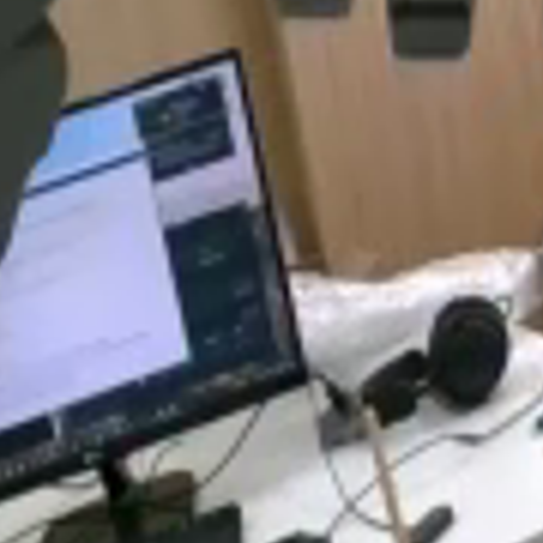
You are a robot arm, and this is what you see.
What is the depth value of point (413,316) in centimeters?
114.0
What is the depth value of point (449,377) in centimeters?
102.9
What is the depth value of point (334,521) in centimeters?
87.5
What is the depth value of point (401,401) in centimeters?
103.9
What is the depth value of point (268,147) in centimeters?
280.9
